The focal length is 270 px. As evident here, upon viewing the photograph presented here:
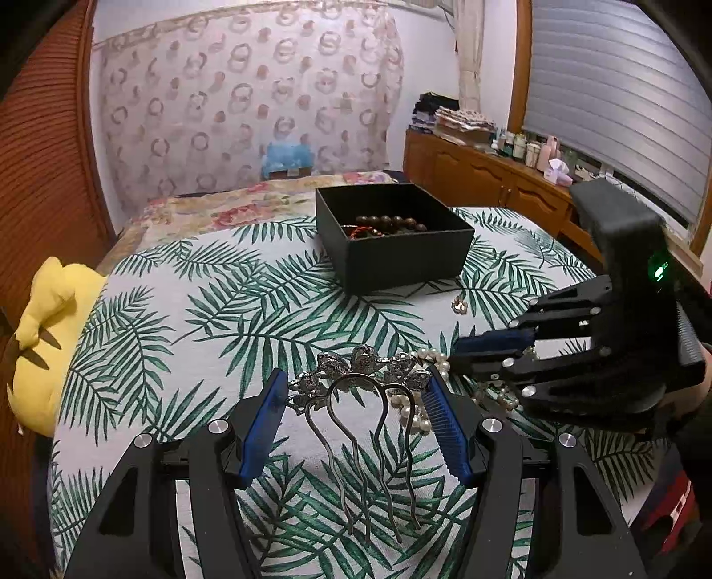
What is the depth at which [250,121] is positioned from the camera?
153.6 centimetres

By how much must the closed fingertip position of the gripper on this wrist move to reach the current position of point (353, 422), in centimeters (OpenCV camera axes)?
(-0.1, 3.9, 2.9)

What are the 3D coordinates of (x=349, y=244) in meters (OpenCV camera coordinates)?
(-0.005, -0.045, 0.206)

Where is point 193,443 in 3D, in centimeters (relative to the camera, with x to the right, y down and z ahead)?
(-4.8, 4.2, 6.3)

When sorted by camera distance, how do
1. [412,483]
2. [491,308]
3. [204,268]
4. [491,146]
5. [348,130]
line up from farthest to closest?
[348,130] > [491,146] > [204,268] > [491,308] > [412,483]

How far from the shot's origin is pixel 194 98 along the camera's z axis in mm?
1238

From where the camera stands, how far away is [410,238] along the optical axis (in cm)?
22.1

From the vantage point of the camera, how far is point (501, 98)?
1.372 metres

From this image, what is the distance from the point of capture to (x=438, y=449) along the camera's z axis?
0.147m

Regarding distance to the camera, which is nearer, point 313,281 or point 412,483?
point 412,483

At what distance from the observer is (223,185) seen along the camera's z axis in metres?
1.763

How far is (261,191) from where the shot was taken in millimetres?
1203

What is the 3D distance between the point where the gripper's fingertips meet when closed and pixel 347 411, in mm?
49

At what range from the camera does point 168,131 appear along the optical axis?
1.306 m

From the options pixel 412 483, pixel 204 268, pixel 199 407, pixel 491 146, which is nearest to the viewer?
pixel 412 483

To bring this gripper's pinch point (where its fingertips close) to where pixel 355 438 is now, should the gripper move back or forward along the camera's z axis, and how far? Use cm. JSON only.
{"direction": "forward", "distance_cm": 2.0}

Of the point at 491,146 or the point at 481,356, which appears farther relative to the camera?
the point at 491,146

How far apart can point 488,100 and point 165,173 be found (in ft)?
8.181

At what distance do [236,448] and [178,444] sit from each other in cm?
2.2

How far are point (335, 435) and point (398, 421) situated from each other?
0.041 m

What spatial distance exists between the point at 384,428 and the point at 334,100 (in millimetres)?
2167

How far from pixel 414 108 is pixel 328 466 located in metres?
2.473

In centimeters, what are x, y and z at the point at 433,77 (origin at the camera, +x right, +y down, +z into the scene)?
(64.8, -188.5, 164.7)

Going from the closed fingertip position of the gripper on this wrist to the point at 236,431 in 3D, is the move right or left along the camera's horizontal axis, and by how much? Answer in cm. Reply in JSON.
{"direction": "left", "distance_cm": 3.8}

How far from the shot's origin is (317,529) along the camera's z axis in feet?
0.355

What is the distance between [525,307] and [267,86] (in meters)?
2.074

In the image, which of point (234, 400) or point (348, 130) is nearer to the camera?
point (234, 400)
